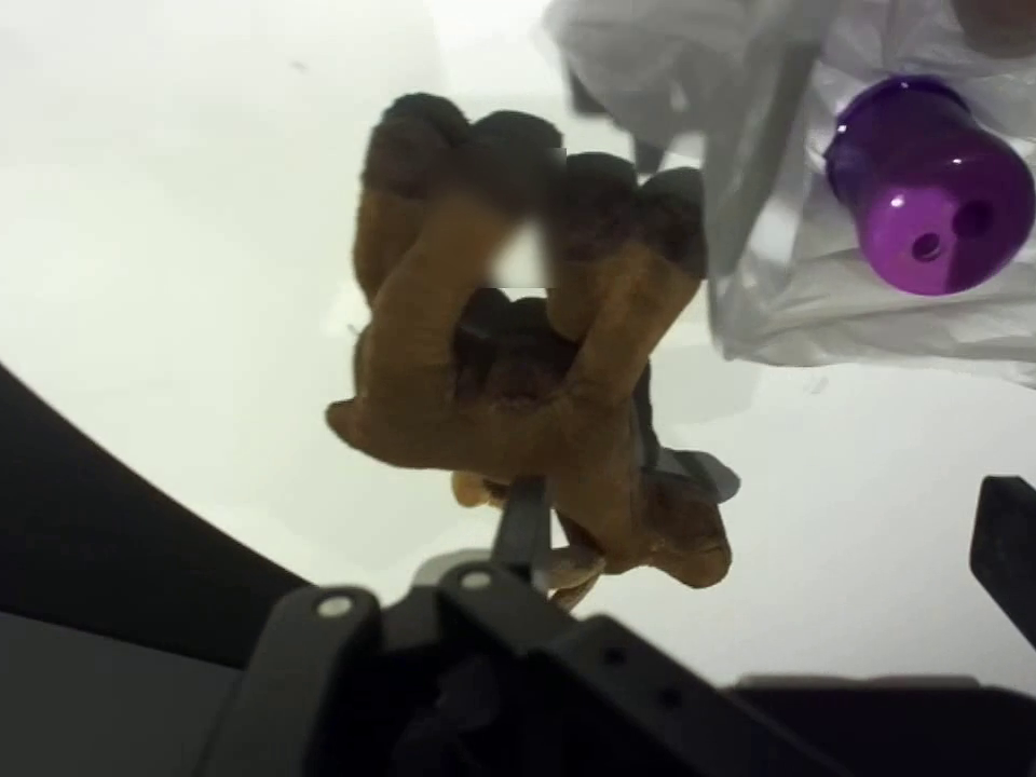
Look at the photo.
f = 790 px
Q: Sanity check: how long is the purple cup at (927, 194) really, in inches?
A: 2.6 inches.
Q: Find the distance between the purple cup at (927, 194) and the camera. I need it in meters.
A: That's 0.208 meters.
